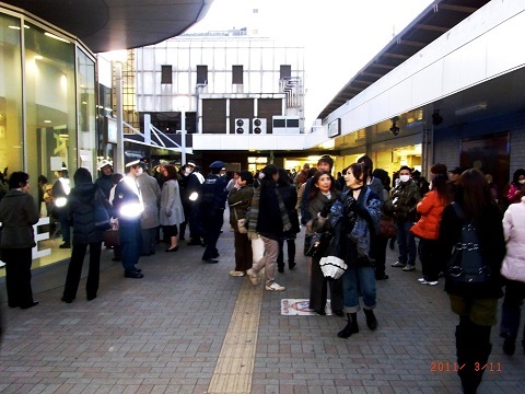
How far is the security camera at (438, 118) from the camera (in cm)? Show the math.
Endpoints: (437, 109), (437, 125)
Physical span ≈ 36.2 cm
Apparent span = 125 - 109 = 16 px
Focal length ≈ 470 px
Distance from the camera = focal length · physical span / apparent span = 470 · 36.2 / 16 = 1063.4 cm
